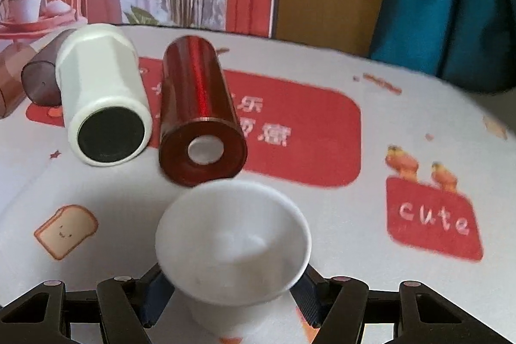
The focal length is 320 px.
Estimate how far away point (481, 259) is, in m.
0.198
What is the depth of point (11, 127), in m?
0.300
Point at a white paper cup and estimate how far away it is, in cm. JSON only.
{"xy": [234, 243], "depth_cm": 14.4}
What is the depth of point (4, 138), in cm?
28.5
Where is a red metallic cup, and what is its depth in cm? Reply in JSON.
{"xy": [203, 146], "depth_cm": 22.0}
